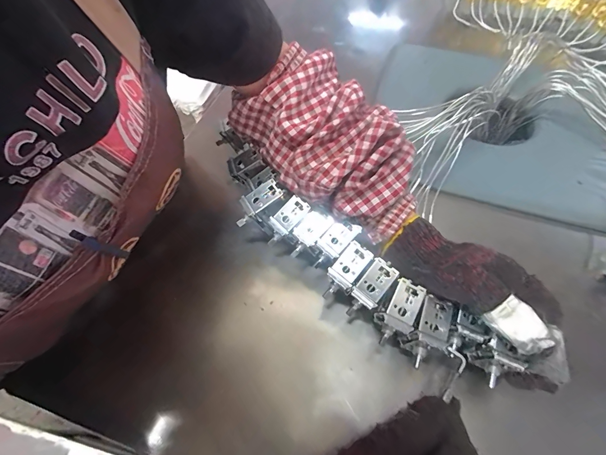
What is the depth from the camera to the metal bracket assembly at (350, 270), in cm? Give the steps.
Opposite edges: (362, 247), (329, 292)
Actual span across the view ≈ 5.0 cm
Span in the image = √((362 - 329)² + (292 - 247)²) = 56 px
Focal length ≈ 320 px
Distance = focal length · actual span / span in the image = 320 · 5.0 / 56 = 28.6 cm
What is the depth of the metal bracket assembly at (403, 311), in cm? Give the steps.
Opposite edges: (420, 286), (379, 344)
Actual span across the view ≈ 5.6 cm
Span in the image = √((420 - 379)² + (344 - 286)²) = 71 px
Distance = focal length · actual span / span in the image = 320 · 5.6 / 71 = 25.2 cm
